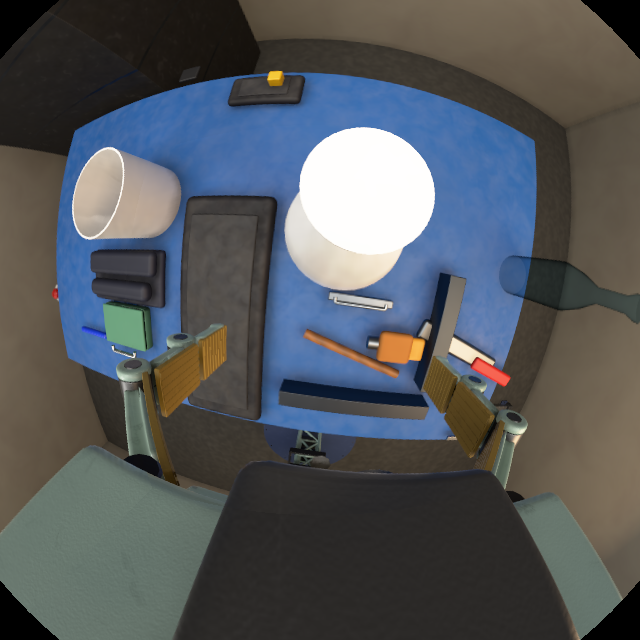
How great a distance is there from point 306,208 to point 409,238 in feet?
0.142

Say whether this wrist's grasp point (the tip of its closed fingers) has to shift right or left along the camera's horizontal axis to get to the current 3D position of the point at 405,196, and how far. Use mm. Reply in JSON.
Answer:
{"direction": "right", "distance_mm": 28}

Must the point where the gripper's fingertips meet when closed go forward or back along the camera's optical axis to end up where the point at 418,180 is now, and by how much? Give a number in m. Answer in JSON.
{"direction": "back", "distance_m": 0.117}

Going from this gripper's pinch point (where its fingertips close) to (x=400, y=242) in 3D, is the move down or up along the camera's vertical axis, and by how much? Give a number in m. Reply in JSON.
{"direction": "up", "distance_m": 0.064}

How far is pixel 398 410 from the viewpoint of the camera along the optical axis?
0.538 meters

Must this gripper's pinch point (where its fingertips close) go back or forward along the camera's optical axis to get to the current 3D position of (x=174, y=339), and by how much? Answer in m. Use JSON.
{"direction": "back", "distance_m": 0.053}

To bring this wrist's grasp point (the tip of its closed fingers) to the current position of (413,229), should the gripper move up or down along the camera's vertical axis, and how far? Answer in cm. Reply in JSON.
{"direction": "up", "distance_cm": 6.9}

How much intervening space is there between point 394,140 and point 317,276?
6.82 inches

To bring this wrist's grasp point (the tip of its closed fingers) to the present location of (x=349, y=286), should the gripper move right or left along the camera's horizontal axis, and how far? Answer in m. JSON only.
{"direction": "right", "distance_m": 0.025}

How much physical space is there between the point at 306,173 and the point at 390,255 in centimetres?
14.0

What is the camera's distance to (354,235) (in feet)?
0.309

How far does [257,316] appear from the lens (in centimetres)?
52.1

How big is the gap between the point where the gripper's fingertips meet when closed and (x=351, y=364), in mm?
386

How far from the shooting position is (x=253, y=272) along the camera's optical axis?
1.624 feet

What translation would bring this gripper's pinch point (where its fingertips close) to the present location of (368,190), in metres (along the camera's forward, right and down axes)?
(-0.114, 0.012, -0.084)

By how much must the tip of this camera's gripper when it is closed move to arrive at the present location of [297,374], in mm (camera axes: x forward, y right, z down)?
(388, -62, 100)

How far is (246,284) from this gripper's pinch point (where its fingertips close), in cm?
34.9

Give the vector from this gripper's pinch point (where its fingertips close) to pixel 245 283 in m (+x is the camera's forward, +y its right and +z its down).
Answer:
(0.291, -0.161, -0.108)

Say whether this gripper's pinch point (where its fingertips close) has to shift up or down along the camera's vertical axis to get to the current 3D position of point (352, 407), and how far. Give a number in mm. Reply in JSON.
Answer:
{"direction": "down", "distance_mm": 167}

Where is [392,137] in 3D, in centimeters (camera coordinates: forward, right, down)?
(8.1, 3.0, -7.6)
